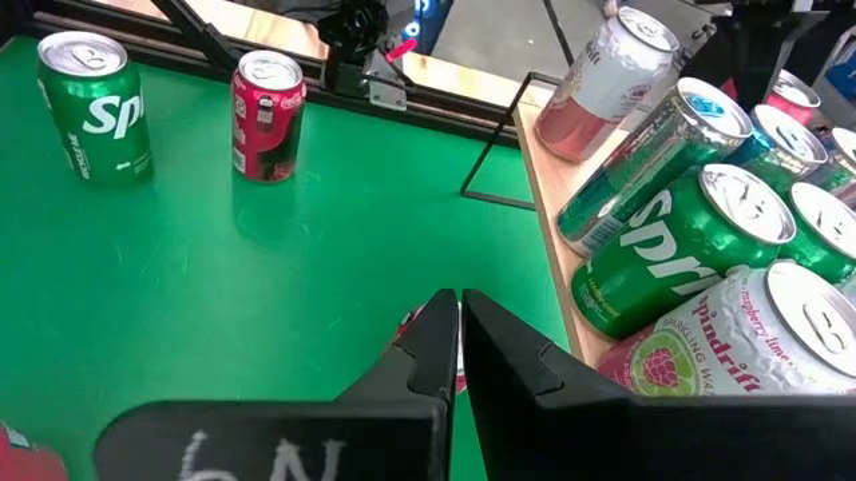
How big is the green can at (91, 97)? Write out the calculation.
Actual size ≈ 12.4 cm
Endpoints: (80, 32), (106, 183)
Size in the image = √((106 − 80)² + (183 − 32)²) = 153 px
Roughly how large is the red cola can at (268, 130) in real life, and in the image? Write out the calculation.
Actual size ≈ 12.6 cm
Endpoints: (268, 51), (268, 181)
Size in the image = 181 − 51 = 130 px
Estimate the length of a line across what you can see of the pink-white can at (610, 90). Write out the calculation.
Actual size ≈ 6.1 cm
Endpoints: (575, 62), (633, 109)
Size in the image = √((633 − 575)² + (109 − 62)²) = 75 px
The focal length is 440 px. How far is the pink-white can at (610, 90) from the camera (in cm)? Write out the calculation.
Depth = focal length × actual size ÷ size in the image = 440 × 6.1 ÷ 75 = 35.8 cm
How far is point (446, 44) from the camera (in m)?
2.429
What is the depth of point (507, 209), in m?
0.565
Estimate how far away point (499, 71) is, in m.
2.453
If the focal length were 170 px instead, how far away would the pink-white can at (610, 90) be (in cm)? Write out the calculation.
Depth = focal length × actual size ÷ size in the image = 170 × 6.1 ÷ 75 = 13.8 cm
